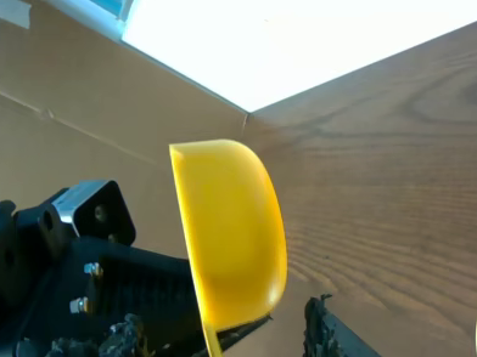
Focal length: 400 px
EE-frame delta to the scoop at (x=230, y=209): right: 0.6cm, up: 1.9cm, forward: 4.0cm
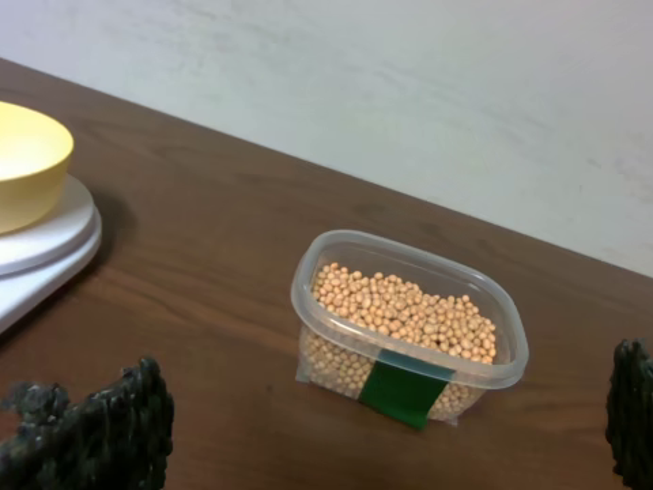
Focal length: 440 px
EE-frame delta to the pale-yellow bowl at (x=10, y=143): left: 26.6cm, up: 0.6cm, forward: 24.0cm
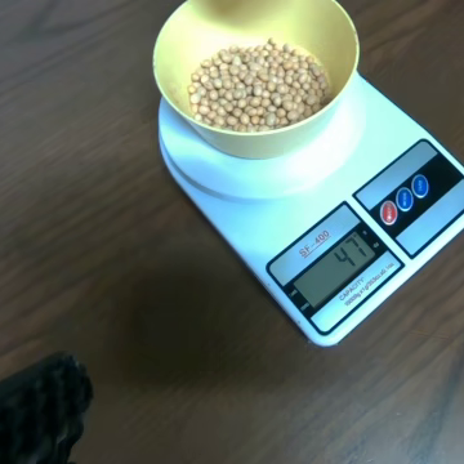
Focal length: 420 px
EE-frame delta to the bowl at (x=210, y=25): left: 4.9cm, up: 7.4cm, forward: 23.1cm
